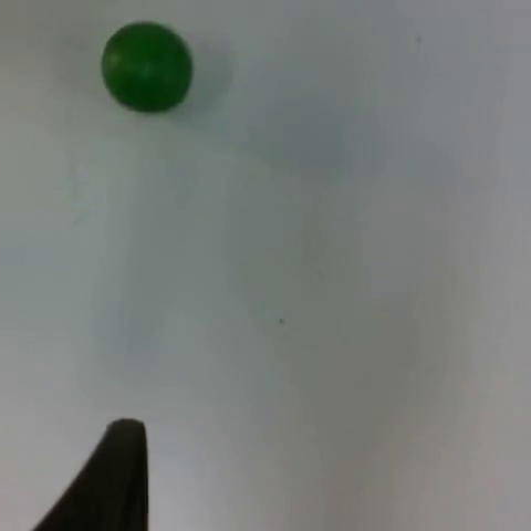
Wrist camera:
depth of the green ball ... 0.32 m
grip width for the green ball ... 0.05 m
